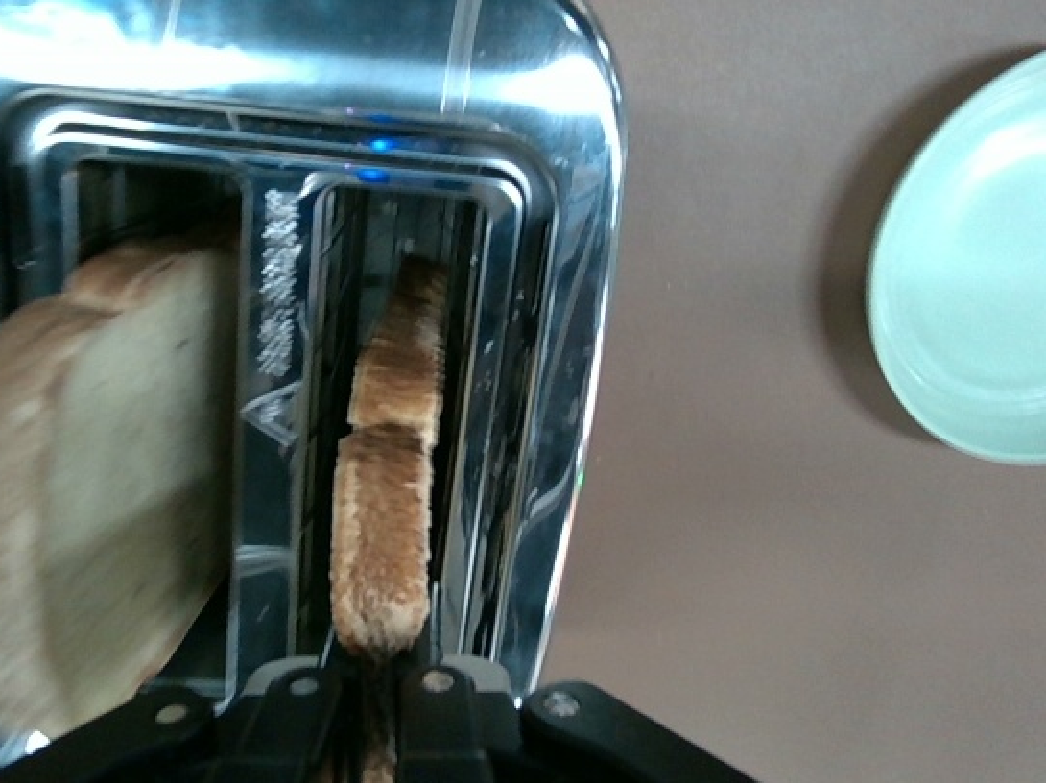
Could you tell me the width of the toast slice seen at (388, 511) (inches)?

0.7in

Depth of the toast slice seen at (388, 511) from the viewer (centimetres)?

13.0cm

